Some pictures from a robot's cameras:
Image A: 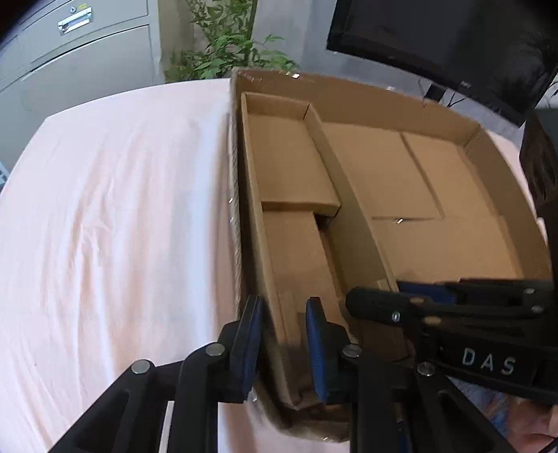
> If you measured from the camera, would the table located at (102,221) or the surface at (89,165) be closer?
the table located at (102,221)
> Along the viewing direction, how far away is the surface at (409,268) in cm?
21.9cm
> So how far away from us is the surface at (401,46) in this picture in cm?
53.6cm
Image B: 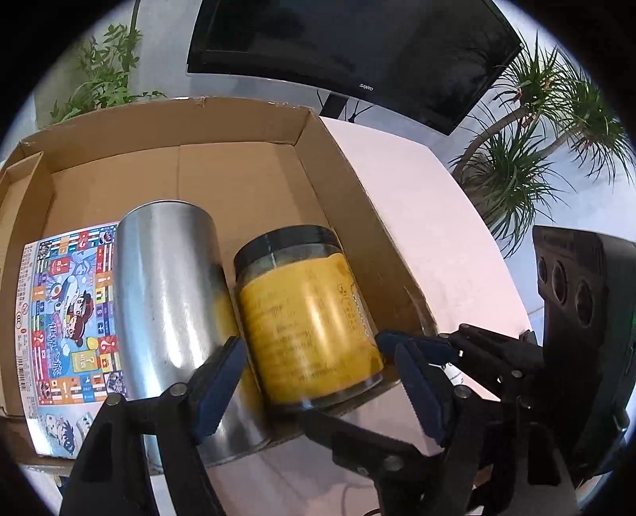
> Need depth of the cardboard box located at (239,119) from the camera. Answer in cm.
27.3cm
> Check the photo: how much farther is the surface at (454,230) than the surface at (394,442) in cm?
38.2cm
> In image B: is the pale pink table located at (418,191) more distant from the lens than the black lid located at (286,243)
yes
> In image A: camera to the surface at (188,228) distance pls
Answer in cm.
23.5cm
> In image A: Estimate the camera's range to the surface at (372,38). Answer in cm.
52.7cm
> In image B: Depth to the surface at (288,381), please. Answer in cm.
13.2cm
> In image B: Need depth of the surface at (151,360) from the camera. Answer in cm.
10.1cm
